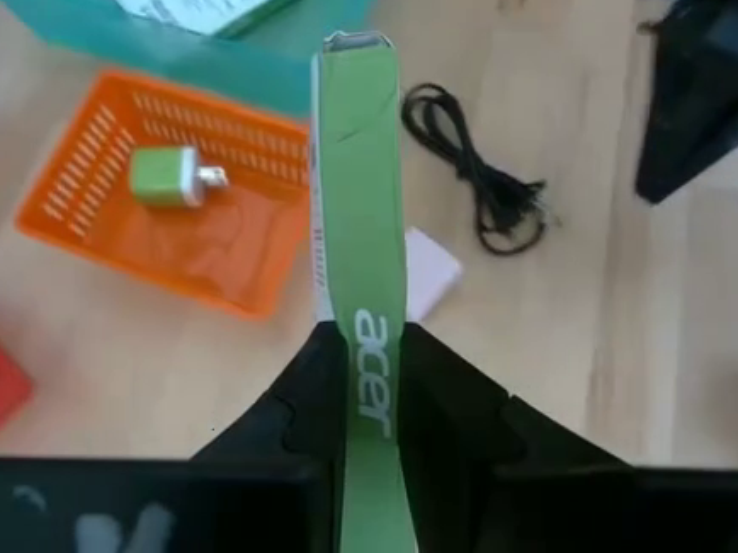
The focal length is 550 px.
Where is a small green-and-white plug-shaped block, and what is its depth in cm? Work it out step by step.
Pixel: (169, 177)
Endpoints: (130, 176), (225, 176)
Size in the image = 225 − 130 = 95 px
Physical size ≈ 5.7 cm
Depth = focal length × physical size / size in the image = 550 × 5.7 / 95 = 33.0 cm
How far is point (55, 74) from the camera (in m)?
0.401
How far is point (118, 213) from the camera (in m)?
0.355
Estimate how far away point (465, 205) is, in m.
0.352
